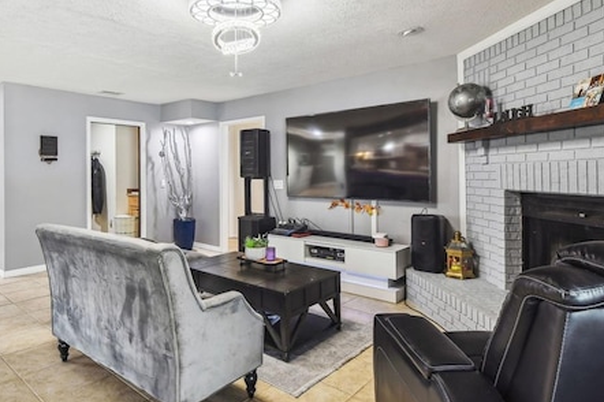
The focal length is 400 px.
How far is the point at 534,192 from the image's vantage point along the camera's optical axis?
3.09m

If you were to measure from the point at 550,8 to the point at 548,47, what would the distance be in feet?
0.79

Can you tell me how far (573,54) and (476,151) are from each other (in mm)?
1132

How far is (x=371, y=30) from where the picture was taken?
3086 mm

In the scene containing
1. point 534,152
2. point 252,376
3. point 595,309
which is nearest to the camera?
point 595,309

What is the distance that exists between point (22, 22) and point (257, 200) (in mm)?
4513

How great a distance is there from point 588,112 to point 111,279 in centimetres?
269

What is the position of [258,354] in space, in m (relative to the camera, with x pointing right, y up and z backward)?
(-0.25, -0.83, -2.26)

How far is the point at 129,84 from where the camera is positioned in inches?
180

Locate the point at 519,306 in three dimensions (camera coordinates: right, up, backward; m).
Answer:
(0.61, -0.29, -1.25)

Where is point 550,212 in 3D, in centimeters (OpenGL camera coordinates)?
(172, -7, -307)

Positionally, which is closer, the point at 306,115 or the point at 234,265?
the point at 234,265

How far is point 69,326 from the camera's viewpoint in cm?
245

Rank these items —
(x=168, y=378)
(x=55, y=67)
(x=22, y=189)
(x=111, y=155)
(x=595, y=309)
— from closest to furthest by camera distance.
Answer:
(x=595, y=309) < (x=168, y=378) < (x=55, y=67) < (x=22, y=189) < (x=111, y=155)

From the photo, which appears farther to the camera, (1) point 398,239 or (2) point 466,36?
(1) point 398,239

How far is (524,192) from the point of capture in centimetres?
323

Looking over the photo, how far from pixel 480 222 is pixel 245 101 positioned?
3.52 metres

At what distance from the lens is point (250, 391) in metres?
2.29

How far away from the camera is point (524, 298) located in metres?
1.23

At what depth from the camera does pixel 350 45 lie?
345 centimetres

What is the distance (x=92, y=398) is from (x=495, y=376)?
2026 millimetres

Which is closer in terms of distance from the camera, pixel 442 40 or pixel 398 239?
pixel 442 40

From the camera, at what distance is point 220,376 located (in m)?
2.04
